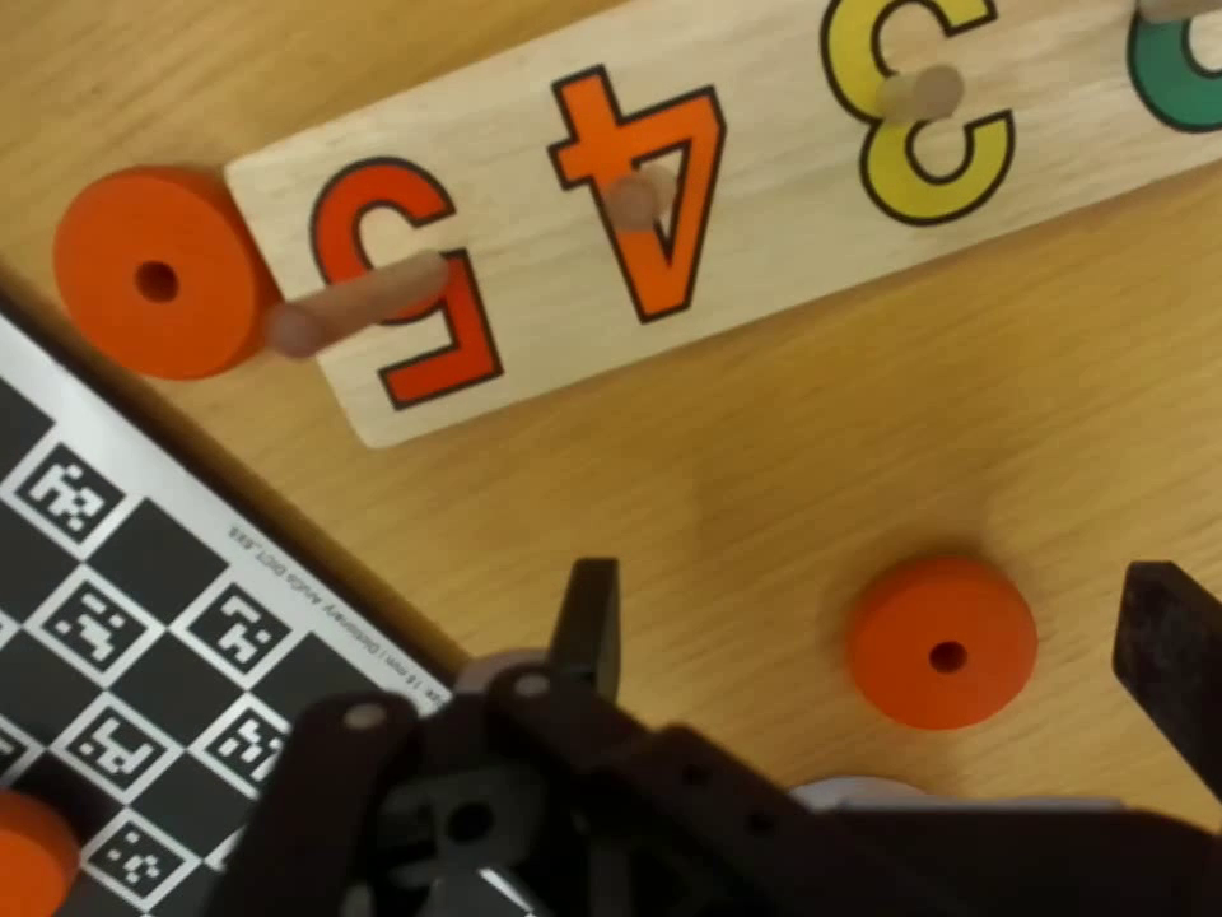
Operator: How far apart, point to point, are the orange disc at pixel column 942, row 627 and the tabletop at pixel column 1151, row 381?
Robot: ~2.4 in
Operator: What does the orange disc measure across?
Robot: ~1.5 in
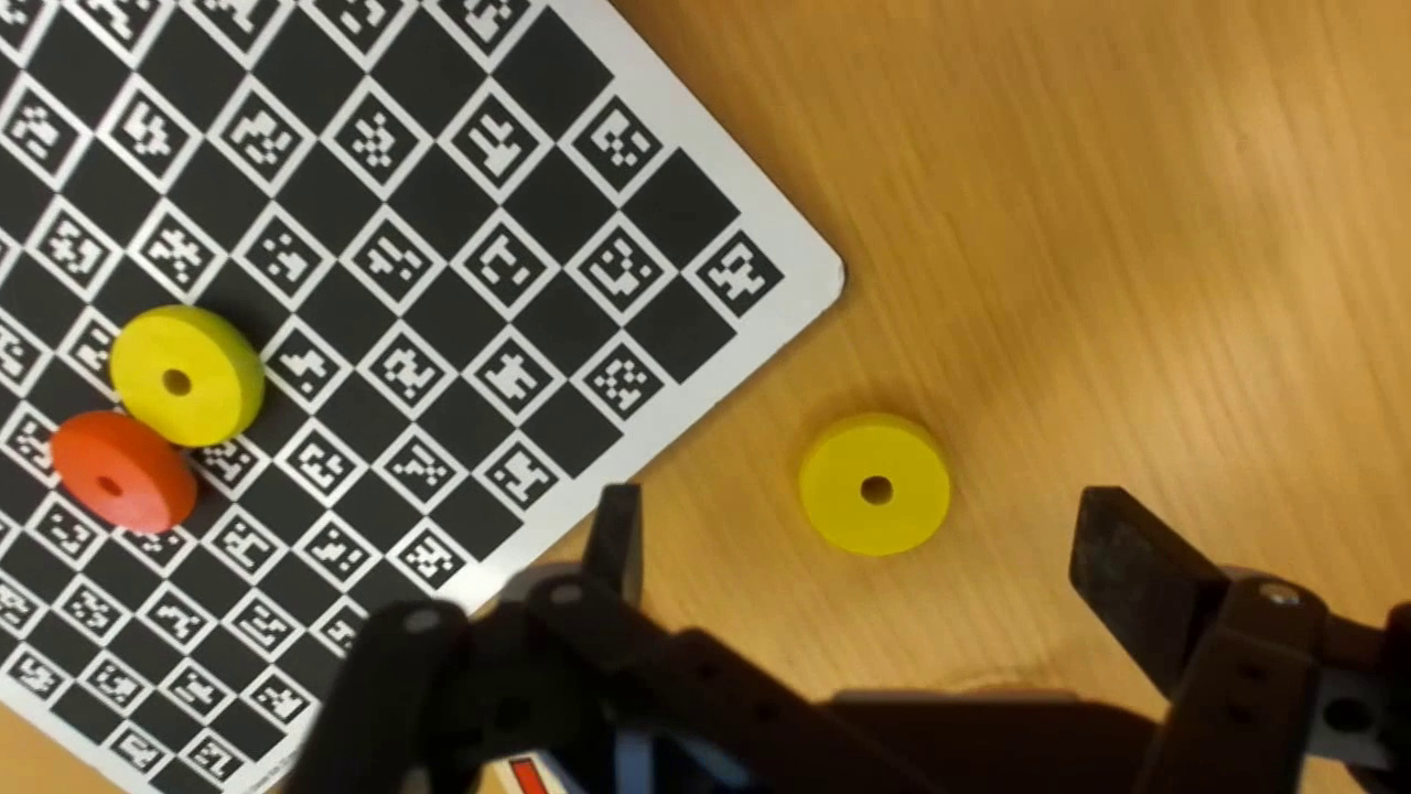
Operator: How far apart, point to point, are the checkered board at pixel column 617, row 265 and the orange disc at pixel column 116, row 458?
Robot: ~5.4 in
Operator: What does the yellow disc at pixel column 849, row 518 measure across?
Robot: ~1.5 in
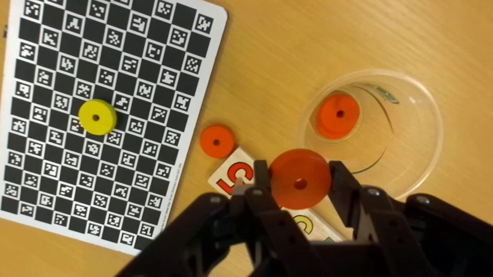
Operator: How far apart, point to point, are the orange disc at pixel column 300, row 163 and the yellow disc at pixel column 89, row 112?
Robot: ~9.2 in
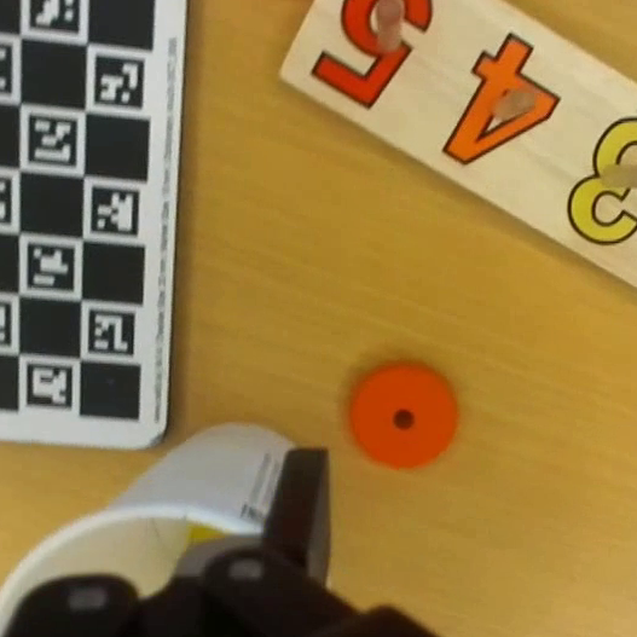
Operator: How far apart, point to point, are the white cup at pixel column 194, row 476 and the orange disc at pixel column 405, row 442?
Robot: ~3.4 in
